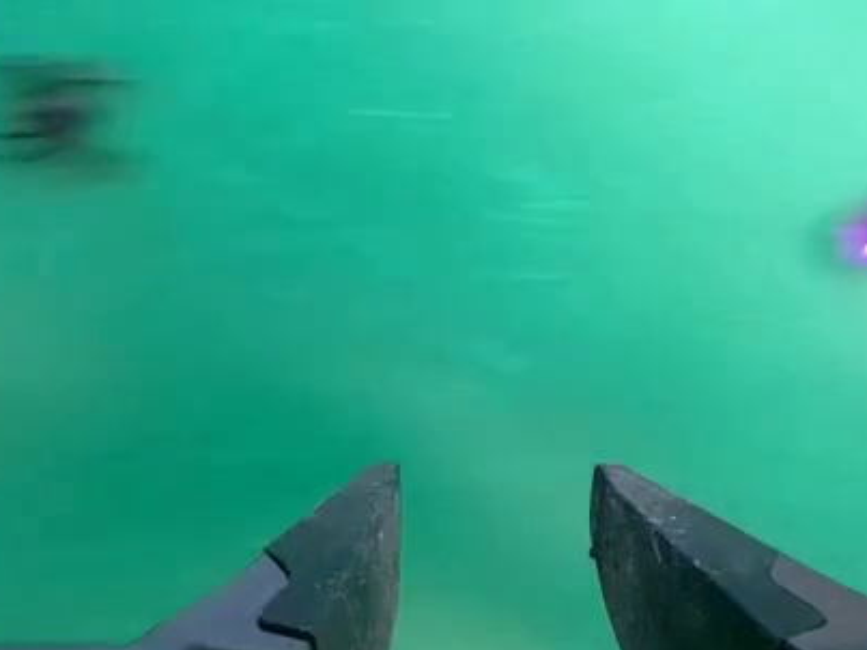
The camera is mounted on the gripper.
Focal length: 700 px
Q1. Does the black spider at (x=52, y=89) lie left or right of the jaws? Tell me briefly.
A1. Confirmed: left.

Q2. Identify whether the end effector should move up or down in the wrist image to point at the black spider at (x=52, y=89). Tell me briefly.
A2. Looks like up.

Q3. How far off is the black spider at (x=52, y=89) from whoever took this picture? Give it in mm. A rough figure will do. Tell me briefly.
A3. Roughly 159 millimeters from the viewpoint.

